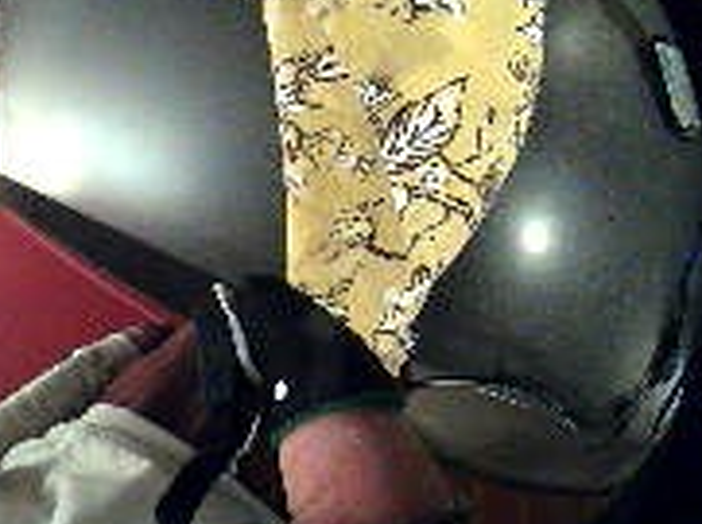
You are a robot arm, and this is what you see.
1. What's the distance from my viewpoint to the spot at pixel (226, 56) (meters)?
0.234 m
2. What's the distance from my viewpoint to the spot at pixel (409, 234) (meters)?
0.249 m
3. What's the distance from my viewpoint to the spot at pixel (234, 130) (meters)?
0.258 m
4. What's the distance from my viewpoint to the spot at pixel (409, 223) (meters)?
0.246 m
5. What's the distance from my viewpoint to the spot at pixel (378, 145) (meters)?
0.240 m
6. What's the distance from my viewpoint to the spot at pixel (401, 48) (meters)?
0.209 m
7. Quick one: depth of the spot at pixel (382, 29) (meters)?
0.207 m
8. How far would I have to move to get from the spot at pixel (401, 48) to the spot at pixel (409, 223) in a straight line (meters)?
0.132 m
